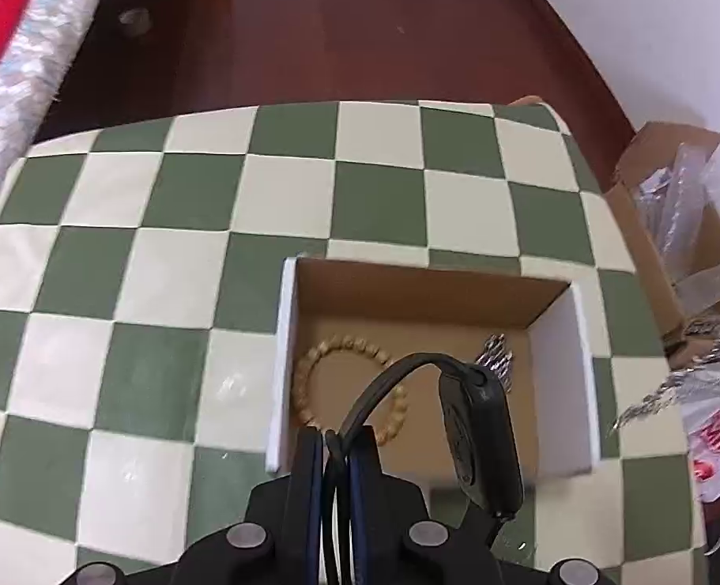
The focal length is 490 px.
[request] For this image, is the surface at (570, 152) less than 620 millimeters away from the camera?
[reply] yes
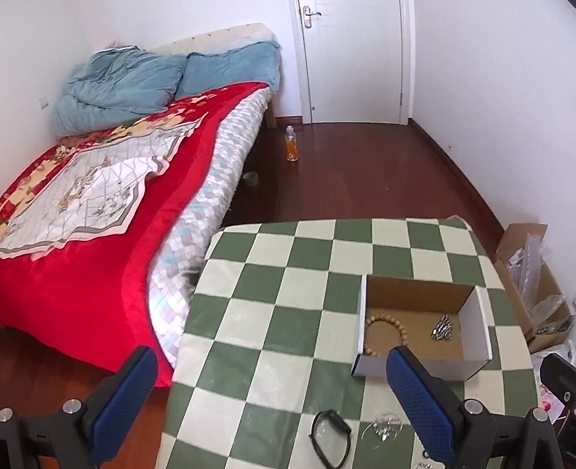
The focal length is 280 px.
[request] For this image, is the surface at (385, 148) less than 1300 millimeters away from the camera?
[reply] no
